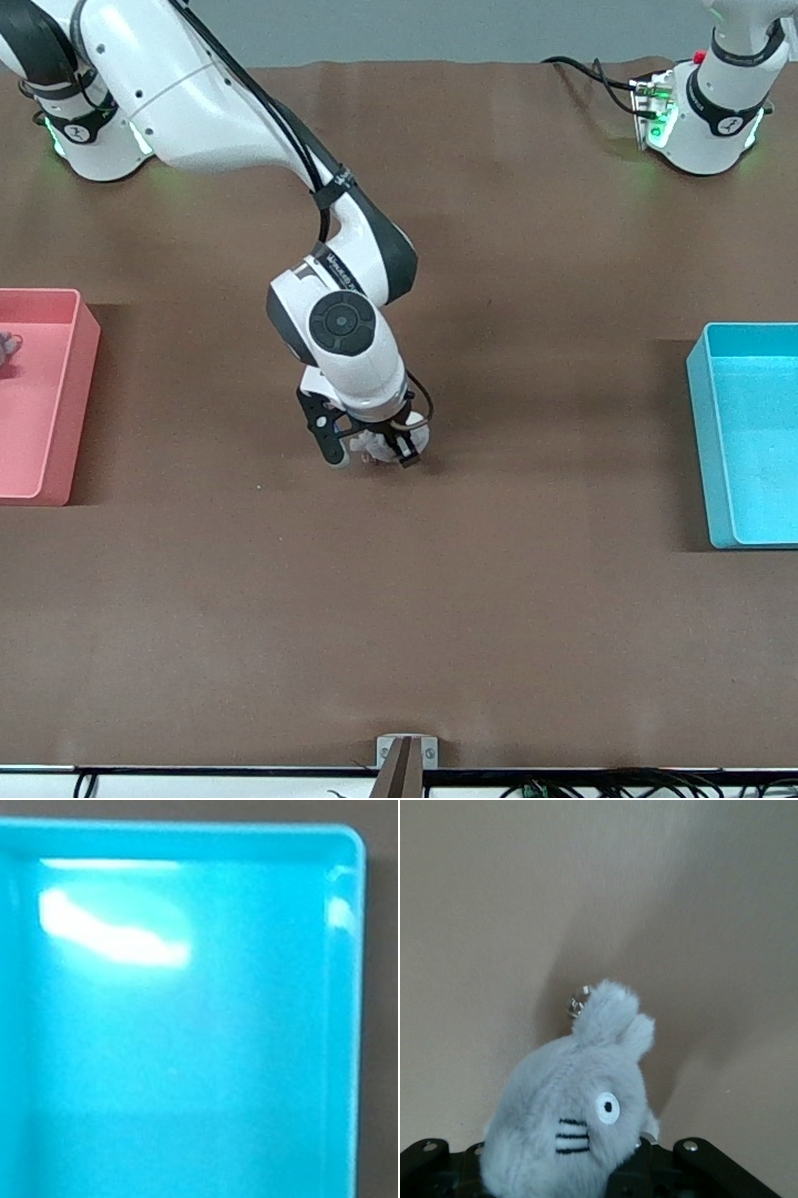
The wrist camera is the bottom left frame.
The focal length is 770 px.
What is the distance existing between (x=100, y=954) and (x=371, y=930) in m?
0.19

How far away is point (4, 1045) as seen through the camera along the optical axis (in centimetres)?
54.9

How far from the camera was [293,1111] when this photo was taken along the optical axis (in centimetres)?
57.0

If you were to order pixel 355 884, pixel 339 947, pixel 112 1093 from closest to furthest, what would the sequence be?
1. pixel 355 884
2. pixel 339 947
3. pixel 112 1093

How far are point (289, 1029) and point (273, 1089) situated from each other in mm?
46

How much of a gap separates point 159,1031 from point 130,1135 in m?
0.08

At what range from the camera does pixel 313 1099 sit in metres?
0.57

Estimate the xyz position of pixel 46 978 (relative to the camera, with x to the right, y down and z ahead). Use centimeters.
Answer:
(-10.6, -1.3, 57.6)

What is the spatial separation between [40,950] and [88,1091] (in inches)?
4.14

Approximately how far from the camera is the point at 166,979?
571 millimetres

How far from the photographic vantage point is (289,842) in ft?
1.62

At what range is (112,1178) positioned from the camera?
0.58m

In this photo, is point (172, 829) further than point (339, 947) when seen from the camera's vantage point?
No

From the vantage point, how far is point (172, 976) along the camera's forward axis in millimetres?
571

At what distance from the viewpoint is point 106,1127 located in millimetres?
580

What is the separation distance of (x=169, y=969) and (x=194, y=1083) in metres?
0.08

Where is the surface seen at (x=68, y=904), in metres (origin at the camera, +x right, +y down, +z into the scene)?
(-0.089, -0.064, 0.573)

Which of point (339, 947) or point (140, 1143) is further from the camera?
point (140, 1143)

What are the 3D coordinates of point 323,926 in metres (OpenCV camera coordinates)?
(0.090, -0.052, 0.561)

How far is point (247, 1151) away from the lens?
57.4 centimetres

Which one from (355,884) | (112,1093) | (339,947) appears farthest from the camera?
(112,1093)

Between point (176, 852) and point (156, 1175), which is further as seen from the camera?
point (156, 1175)

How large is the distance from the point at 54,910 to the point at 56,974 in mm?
44
